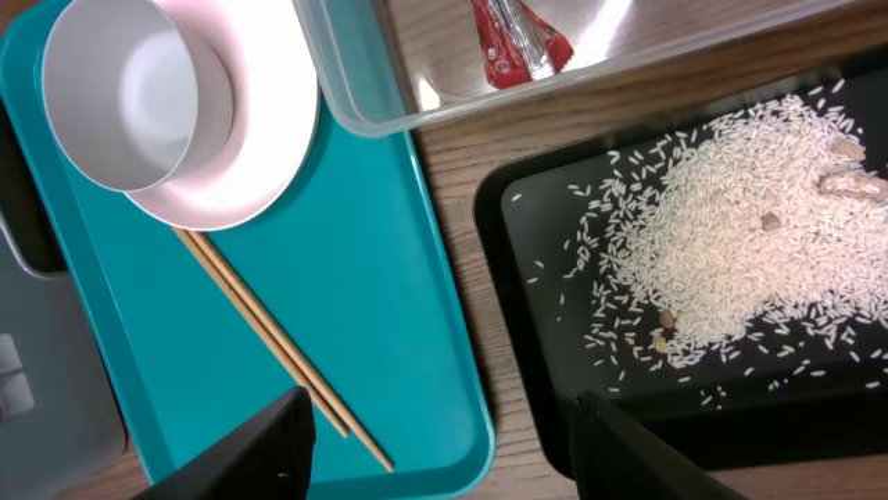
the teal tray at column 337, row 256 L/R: Left
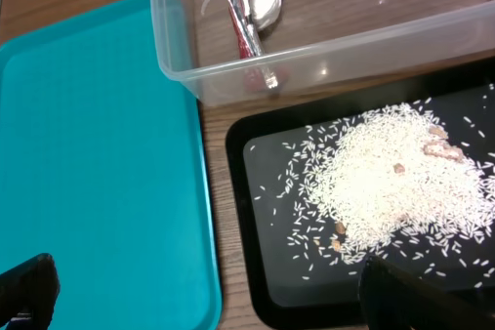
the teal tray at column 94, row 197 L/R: Left
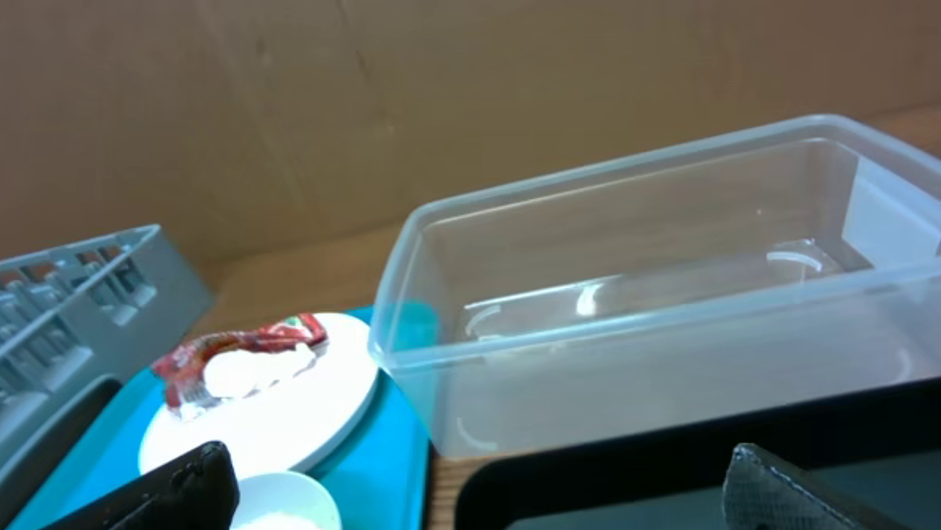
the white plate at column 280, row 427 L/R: Left
